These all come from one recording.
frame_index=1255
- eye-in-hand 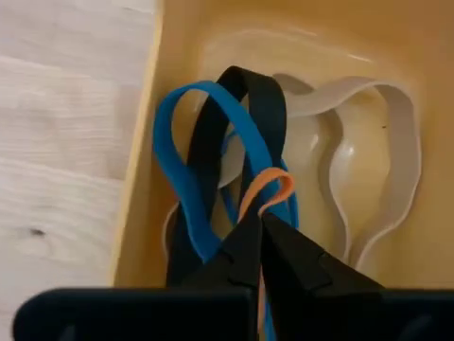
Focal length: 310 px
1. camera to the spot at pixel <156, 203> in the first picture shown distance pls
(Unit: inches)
5.3 in
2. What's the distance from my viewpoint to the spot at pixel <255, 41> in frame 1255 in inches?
5.7 in
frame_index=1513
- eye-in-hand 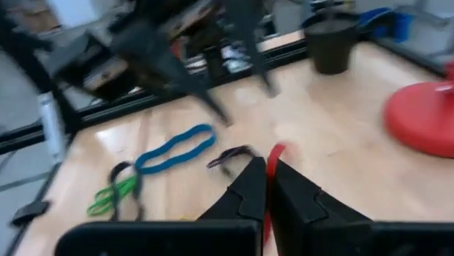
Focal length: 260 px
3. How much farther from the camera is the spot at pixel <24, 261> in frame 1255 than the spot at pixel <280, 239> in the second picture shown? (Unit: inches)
2.6 in
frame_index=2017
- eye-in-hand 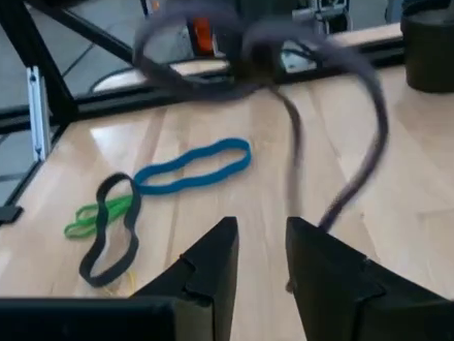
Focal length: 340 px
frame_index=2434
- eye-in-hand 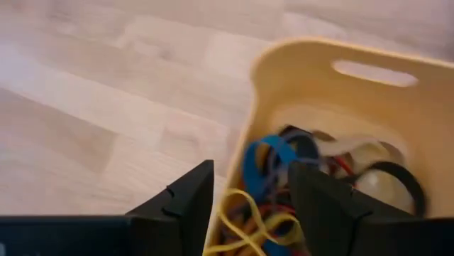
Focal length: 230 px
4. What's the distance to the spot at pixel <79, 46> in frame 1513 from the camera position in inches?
6.4 in
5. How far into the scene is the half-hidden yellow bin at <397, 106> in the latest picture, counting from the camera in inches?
6.2 in
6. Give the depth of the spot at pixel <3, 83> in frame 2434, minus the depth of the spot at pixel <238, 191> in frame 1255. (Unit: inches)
6.0 in
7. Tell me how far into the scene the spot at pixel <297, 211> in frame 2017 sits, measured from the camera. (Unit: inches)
13.1 in
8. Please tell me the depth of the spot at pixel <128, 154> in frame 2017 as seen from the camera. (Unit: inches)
18.7 in
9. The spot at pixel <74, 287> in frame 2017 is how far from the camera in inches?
12.3 in
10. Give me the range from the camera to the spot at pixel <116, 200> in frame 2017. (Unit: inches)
15.5 in
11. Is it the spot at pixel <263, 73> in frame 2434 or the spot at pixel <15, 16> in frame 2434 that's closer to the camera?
the spot at pixel <263, 73> in frame 2434
